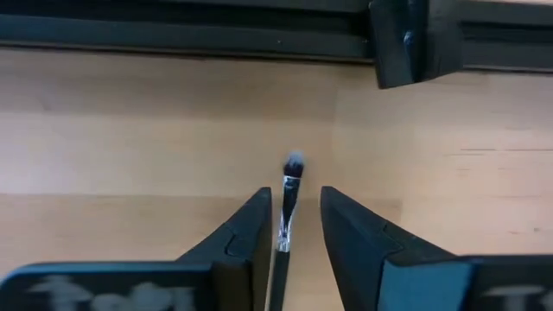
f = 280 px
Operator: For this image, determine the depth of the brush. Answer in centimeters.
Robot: I'd say 11.0 cm.
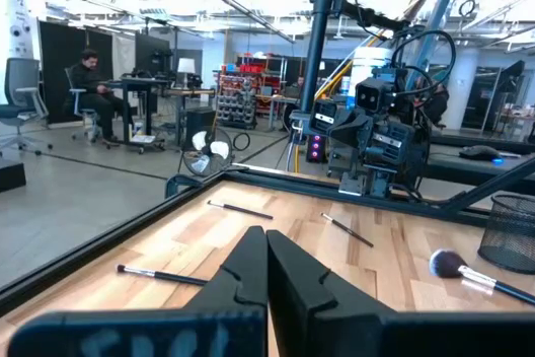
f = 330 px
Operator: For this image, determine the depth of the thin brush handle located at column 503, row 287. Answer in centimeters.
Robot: I'd say 35.4 cm.
